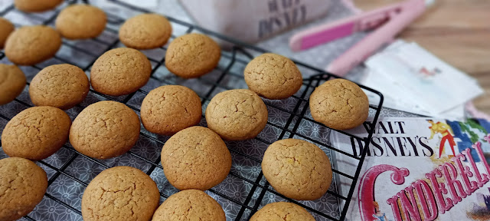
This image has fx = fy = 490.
Query: i need the depth for the golden brown cookie located at <297, 166>
Result: The golden brown cookie located at <297, 166> is at a depth of 12.4 inches.
Query: How far into the scene is the point at <396, 142>, counting from the camera?
Result: The depth at the point at <396, 142> is 14.3 inches.
Query: distance camera the round cookie located at <105, 130>
Result: The round cookie located at <105, 130> is at a depth of 13.0 inches.
Query: Between the golden brown cookie located at <297, 166> and the point at <109, 115>, what's the distance?
Result: As the crow flies, the golden brown cookie located at <297, 166> to the point at <109, 115> is 5.3 inches.
